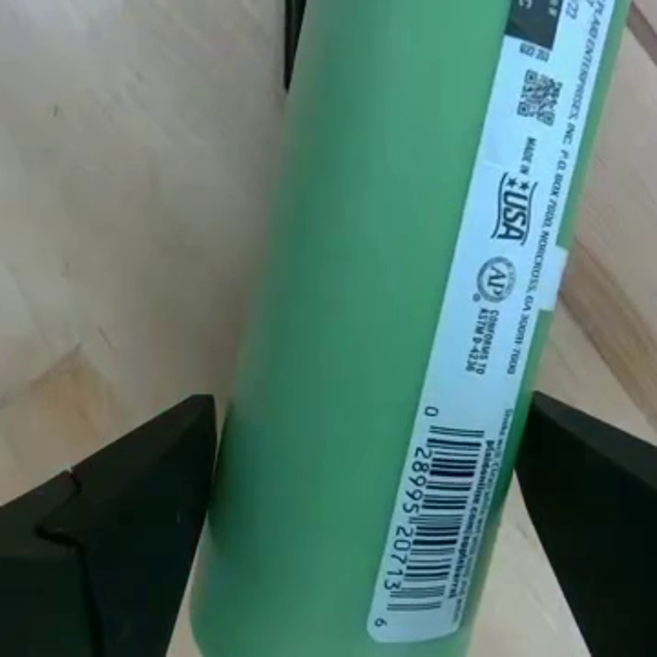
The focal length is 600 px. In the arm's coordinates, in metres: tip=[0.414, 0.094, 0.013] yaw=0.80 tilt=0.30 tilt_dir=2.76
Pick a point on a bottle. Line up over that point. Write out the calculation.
Bottle: pixel (376, 274)
Going straight down, the gripper lands at: (378, 423)
Error right in the image ≈ 0.000 m
Error up in the image ≈ 0.028 m
Image right, in the arm's axes = (cos(yaw), sin(yaw)) = (cos(0.80), sin(0.80)) = (0.697, 0.717)
Image up, in the arm's axes = (-sin(yaw), cos(yaw)) = (-0.717, 0.697)
Move = error right · image right + error up · image up = 0.000 · (0.697, 0.717) + 0.028 · (-0.717, 0.697) = (-0.020, 0.020) m
New position = tip + move = (0.414, 0.094) + (-0.020, 0.020) = (0.394, 0.114) m
Length of the move = √((-0.020)² + 0.020²) = 0.028 m
Lined up already (within 0.02 m)? 0.028 ≥ 0.02, so no
